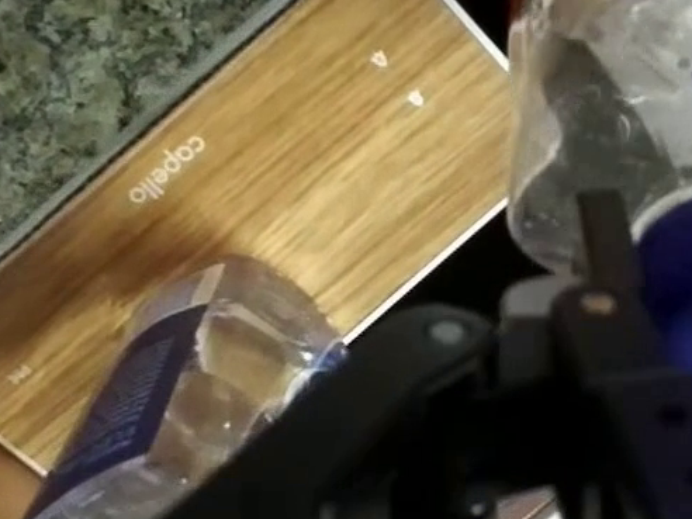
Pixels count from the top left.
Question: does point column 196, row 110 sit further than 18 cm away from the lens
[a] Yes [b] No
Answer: [a] Yes

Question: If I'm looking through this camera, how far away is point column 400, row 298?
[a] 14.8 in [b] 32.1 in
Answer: [a] 14.8 in

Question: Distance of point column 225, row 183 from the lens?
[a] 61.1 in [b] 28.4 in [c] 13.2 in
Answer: [c] 13.2 in

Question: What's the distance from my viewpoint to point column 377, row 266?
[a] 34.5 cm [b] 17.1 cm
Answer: [a] 34.5 cm

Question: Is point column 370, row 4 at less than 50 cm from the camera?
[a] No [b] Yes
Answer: [b] Yes

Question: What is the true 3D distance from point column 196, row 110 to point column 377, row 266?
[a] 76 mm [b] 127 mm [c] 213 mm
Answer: [a] 76 mm

